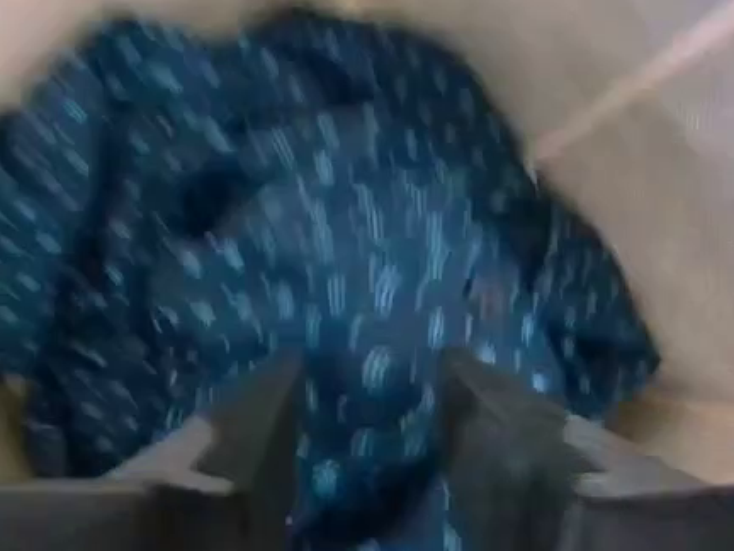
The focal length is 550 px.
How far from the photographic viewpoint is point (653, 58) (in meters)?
0.175

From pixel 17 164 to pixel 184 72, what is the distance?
2.80 inches

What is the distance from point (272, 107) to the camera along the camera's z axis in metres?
0.214

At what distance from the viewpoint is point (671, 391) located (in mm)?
274

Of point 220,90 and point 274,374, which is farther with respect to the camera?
point 220,90

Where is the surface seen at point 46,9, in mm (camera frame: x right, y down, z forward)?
(-109, -91, 178)

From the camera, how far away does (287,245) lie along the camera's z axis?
0.193 m

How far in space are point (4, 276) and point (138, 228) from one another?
0.057m

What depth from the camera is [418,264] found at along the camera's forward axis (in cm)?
20.0

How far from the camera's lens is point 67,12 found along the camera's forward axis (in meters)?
0.184

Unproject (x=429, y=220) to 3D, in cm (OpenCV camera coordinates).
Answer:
(2.2, -2.0, 20.2)

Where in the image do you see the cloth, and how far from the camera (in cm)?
(362, 366), 19.7 cm

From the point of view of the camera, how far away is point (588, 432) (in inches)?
2.85

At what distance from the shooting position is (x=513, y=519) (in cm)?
7.3

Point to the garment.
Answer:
(371,426)

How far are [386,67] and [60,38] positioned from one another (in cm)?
12.3

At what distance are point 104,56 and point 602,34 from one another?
6.95 inches

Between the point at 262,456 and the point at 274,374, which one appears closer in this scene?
the point at 262,456
